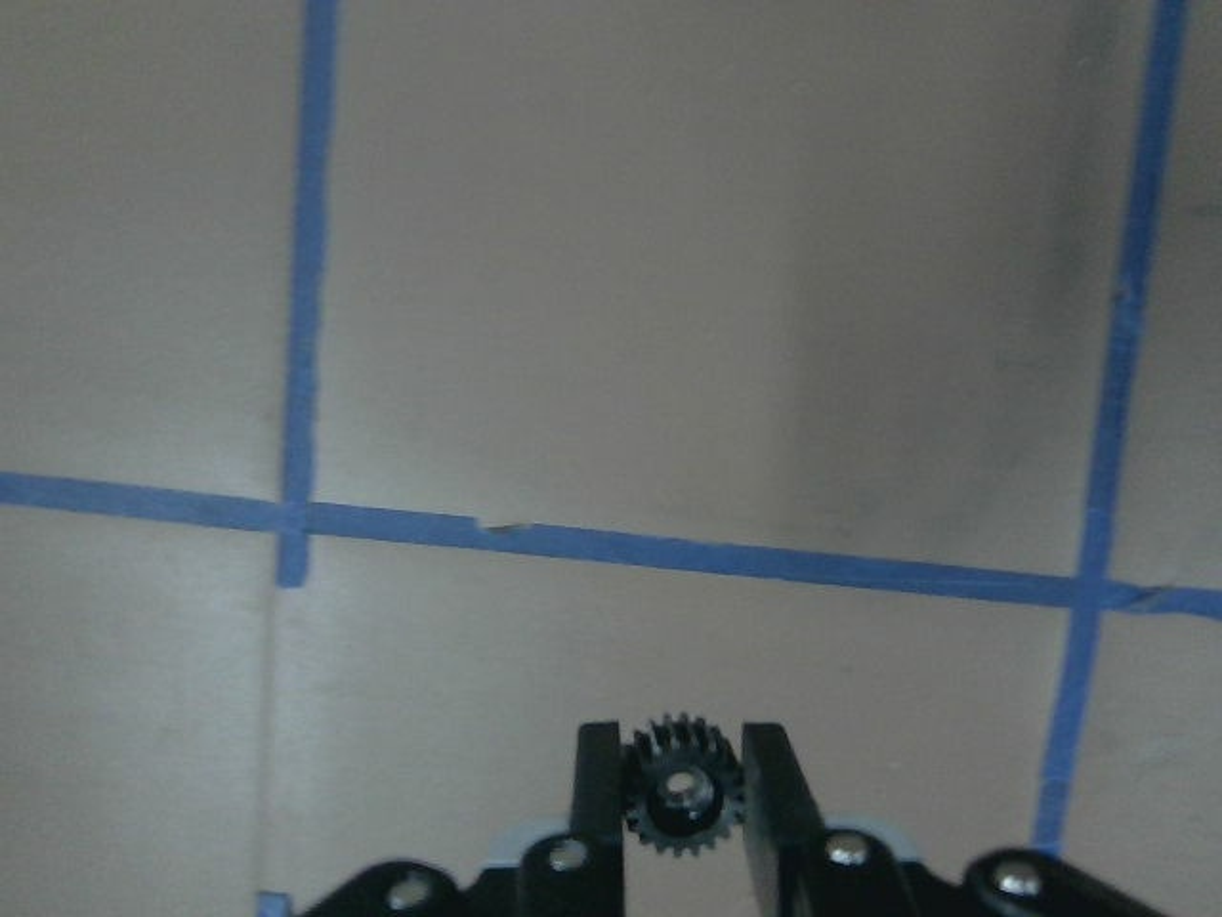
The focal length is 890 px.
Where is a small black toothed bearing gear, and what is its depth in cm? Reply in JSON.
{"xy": [684, 803], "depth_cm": 13.9}
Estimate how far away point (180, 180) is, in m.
0.257
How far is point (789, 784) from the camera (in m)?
0.129
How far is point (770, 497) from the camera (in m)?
0.272
